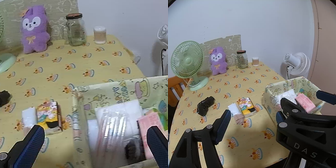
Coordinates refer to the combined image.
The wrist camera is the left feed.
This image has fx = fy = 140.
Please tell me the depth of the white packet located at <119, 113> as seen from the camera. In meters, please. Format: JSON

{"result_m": 0.25}

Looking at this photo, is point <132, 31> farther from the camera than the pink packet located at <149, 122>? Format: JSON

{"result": true}

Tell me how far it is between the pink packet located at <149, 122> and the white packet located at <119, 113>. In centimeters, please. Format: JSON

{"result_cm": 6}

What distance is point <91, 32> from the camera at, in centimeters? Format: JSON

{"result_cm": 71}

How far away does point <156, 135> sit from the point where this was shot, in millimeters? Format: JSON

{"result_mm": 91}

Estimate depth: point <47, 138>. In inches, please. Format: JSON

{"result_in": 11}

